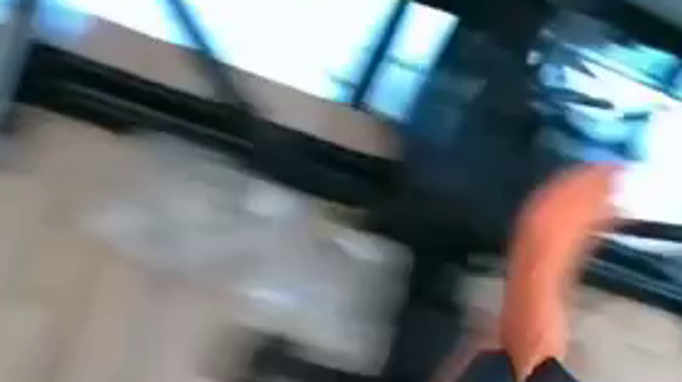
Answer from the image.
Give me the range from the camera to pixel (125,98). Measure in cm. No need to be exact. Maybe 74 cm.
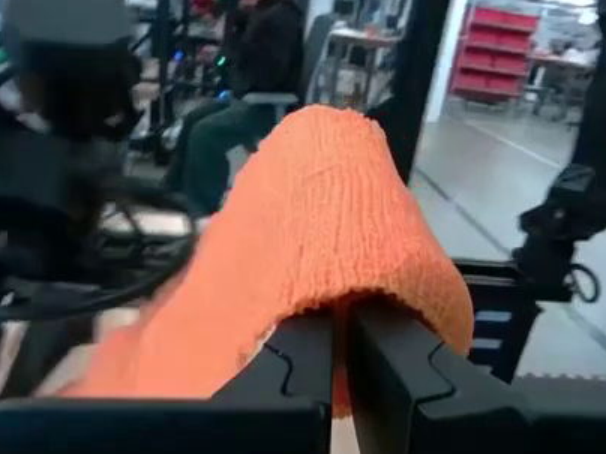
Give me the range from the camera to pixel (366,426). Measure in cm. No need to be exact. Maybe 8 cm.
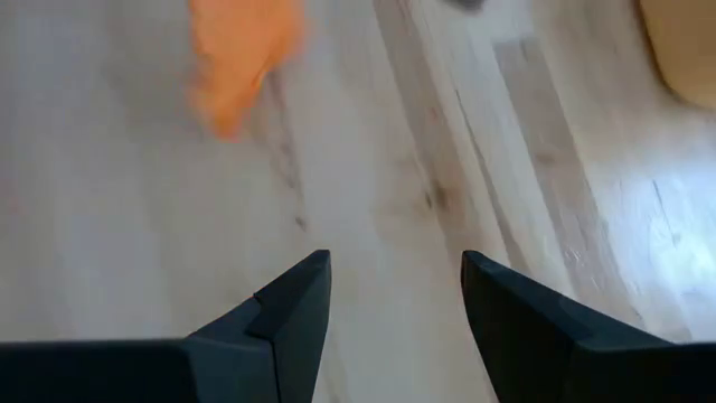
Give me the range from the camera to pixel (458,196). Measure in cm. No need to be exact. Maybe 25 cm.
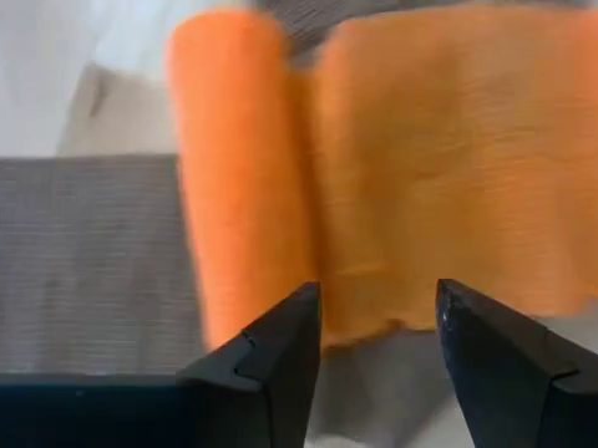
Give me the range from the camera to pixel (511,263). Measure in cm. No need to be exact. Maybe 14 cm.
